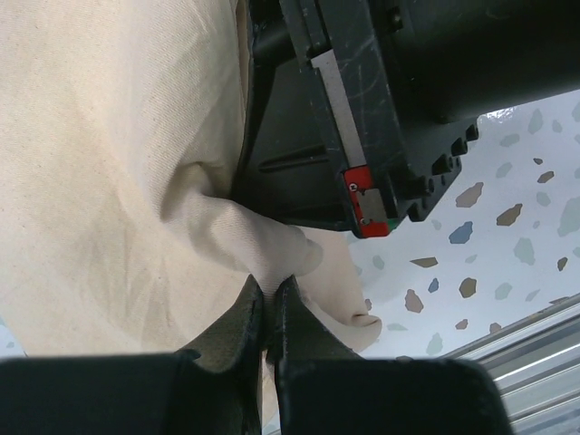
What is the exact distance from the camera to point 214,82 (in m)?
0.144

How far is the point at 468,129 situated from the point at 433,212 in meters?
0.114

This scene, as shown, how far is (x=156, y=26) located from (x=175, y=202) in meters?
0.069

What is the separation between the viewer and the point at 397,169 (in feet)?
0.272

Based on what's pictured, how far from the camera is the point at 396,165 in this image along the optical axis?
82 mm

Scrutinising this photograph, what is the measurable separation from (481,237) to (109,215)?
0.239m

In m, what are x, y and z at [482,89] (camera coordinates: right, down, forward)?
(0.043, -0.030, 0.080)

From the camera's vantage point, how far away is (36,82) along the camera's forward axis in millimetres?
186

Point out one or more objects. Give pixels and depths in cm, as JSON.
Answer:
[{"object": "tan wrap", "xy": [118, 181], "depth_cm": 20.1}]

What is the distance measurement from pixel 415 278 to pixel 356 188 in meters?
0.179

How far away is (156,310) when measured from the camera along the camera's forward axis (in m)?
0.223

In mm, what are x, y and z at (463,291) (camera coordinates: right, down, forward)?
(120, 51, 252)

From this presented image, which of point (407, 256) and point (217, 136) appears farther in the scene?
point (407, 256)

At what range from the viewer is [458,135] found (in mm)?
112

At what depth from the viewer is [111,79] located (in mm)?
172

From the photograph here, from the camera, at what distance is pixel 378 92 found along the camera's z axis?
7.8cm

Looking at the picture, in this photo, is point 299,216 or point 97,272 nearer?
point 299,216
